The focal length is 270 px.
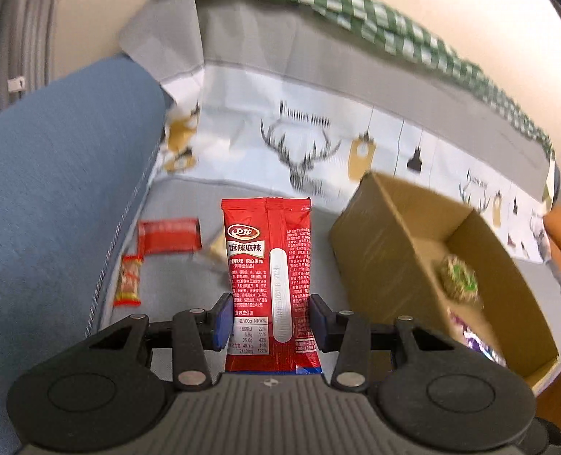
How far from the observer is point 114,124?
22.9 cm

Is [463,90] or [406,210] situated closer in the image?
[406,210]

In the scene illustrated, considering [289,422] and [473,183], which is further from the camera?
[473,183]

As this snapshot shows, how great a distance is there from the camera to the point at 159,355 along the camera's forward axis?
201 millimetres

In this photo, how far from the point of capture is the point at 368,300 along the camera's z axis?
0.937 ft

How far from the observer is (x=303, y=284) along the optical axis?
13.0cm

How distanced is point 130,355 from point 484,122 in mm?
960

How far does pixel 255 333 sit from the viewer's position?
12.4 cm

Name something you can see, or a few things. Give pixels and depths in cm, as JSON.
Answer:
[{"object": "round green-and-tan snack", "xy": [458, 279], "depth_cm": 36.8}, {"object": "red snack packet", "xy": [268, 275], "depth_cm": 12.9}, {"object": "small orange-red candy", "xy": [129, 281], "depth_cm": 25.4}]

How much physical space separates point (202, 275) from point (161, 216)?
112 millimetres

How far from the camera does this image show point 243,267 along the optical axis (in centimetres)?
12.8

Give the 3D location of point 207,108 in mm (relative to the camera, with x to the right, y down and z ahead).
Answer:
(-141, -234, 477)

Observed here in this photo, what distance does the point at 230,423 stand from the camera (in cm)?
4.5

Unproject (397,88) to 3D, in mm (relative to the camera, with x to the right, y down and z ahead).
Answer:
(277, -332, 537)

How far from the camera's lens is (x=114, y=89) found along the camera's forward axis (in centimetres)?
25.7

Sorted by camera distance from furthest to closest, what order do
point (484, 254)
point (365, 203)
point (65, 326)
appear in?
1. point (484, 254)
2. point (365, 203)
3. point (65, 326)

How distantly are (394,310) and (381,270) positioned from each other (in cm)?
5.2

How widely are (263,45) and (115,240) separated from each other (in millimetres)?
446
